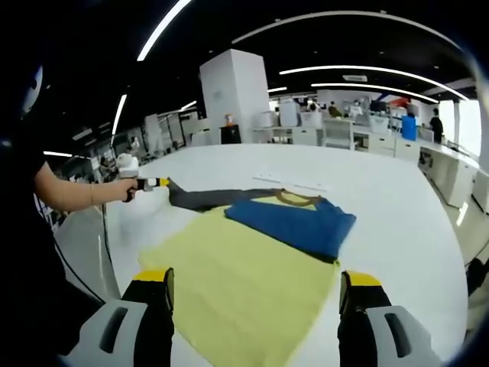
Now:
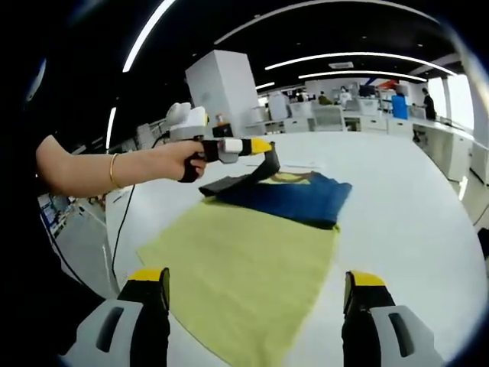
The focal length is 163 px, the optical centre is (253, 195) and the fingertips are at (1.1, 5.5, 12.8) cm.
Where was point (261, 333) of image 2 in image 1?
[259, 352]
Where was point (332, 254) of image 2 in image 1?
[330, 288]
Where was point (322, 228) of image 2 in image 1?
[323, 261]
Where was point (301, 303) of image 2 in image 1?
[296, 332]
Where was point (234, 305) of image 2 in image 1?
[234, 325]
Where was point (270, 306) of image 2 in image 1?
[268, 331]
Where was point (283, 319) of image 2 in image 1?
[279, 343]
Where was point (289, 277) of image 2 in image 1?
[288, 306]
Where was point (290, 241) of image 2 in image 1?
[292, 270]
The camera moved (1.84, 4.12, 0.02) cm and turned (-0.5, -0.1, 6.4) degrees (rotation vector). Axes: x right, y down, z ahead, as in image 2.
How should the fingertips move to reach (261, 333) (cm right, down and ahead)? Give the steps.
Match in image 1: (259, 352)
Lens distortion: too large to triangulate
Depth by eye ≈ 12.4 cm
Right of the camera ≈ 0.9 cm
Down from the camera ≈ 14.3 cm
Offset = (right, down, depth) - fingertips = (0.9, 14.3, 12.4) - (1.1, 5.5, 12.8) = (-0.2, 8.8, -0.4) cm
Between the fingers? no
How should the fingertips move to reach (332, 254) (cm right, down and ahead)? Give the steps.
Match in image 1: (330, 288)
Lens distortion: too large to triangulate
Depth by eye ≈ 19.3 cm
Right of the camera ≈ 10.8 cm
Down from the camera ≈ 8.0 cm
Offset = (right, down, depth) - fingertips = (10.8, 8.0, 19.3) - (1.1, 5.5, 12.8) = (9.7, 2.5, 6.5) cm
Between the fingers? no
